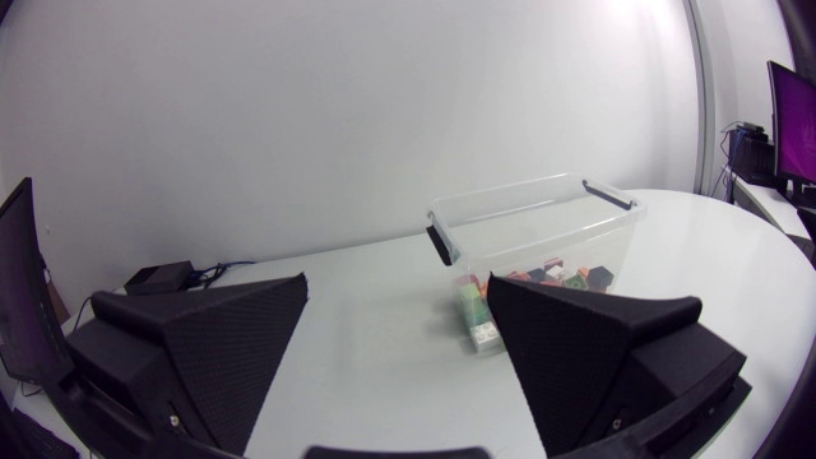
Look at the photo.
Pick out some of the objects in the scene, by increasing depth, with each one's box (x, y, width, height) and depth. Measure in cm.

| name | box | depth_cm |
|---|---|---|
| colorful toy block | [543, 264, 23, 16] | 29.2 |
| colorful toy block | [463, 298, 28, 30] | 31.4 |
| colorful toy block | [586, 266, 29, 26] | 31.9 |
| colorful toy block | [470, 321, 30, 31] | 34.8 |
| clear plastic storage box | [428, 175, 217, 177] | 45.6 |

